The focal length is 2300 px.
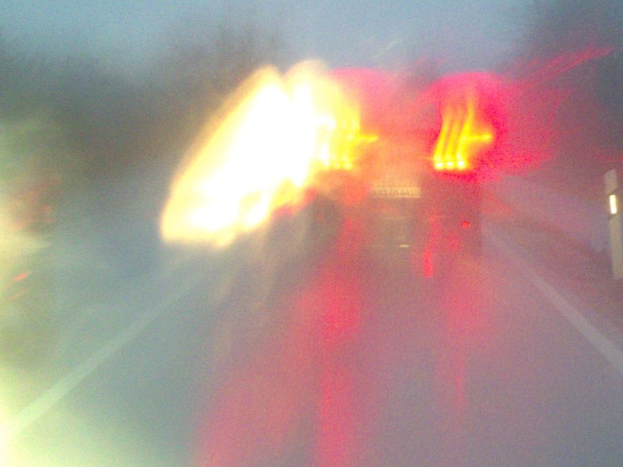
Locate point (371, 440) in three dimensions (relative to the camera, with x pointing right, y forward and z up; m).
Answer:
(0.56, 21.62, -1.93)

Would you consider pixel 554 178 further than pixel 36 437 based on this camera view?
Yes

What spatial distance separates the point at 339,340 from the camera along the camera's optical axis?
71.5ft

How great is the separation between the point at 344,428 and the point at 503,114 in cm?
329

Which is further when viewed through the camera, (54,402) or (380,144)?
(380,144)

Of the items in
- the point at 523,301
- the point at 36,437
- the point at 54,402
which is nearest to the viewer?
the point at 36,437

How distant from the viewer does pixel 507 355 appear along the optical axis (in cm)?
2162

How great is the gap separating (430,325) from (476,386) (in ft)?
2.35

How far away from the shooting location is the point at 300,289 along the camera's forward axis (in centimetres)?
2163

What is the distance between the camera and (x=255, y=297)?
21.4 meters

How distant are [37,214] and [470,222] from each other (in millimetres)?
6654

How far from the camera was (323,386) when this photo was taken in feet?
70.9

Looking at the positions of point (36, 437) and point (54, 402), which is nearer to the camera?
point (36, 437)

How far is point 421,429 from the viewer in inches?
852

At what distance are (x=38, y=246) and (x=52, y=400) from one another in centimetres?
383

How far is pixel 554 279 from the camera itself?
73.0 feet

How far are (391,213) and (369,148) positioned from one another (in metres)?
0.65

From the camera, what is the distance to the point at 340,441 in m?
21.6

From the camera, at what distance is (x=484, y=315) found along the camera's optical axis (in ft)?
71.3

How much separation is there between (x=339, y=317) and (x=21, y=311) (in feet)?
20.5

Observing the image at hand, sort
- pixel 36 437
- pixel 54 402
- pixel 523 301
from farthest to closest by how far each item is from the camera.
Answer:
1. pixel 523 301
2. pixel 54 402
3. pixel 36 437

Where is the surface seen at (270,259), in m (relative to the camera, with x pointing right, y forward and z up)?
(-0.39, 21.71, -0.24)

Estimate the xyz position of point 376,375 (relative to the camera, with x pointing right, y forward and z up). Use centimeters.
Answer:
(61, 2171, -133)
